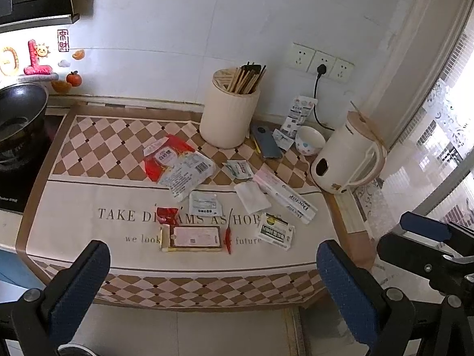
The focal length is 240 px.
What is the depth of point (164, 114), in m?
0.821
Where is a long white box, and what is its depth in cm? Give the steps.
Pixel: (286, 194)
Opposite edges: (256, 171), (312, 218)
Size in the image = √((312 - 256)² + (218 - 171)²) = 73 px
Physical size ≈ 20.9 cm
Depth = focal length · physical size / size in the image = 240 · 20.9 / 73 = 68.7 cm
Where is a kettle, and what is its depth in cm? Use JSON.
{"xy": [347, 153], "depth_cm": 61.9}
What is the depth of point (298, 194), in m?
0.664
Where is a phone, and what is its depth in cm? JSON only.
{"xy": [266, 141], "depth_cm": 81.7}
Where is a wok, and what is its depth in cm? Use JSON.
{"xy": [5, 121], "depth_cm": 59.3}
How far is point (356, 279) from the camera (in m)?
0.070
